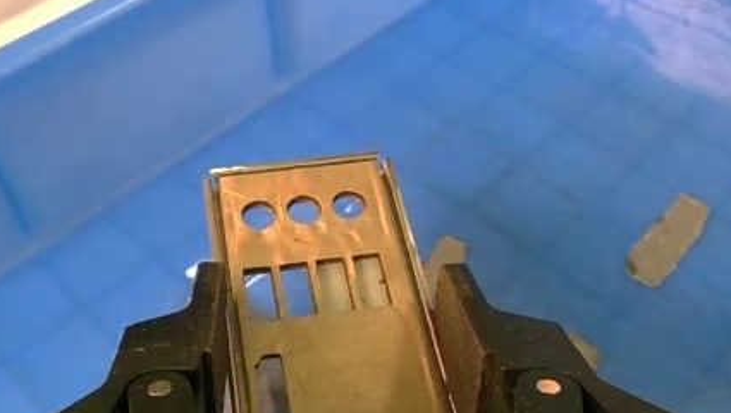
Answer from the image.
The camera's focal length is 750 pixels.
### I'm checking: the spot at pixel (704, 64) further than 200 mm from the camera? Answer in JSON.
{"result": true}

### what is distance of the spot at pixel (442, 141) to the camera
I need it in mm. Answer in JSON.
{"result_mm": 289}

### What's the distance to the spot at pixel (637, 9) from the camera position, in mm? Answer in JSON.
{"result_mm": 353}

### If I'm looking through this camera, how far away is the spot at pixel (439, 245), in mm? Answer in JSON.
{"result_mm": 254}

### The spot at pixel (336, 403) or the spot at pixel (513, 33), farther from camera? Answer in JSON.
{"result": "spot at pixel (513, 33)"}

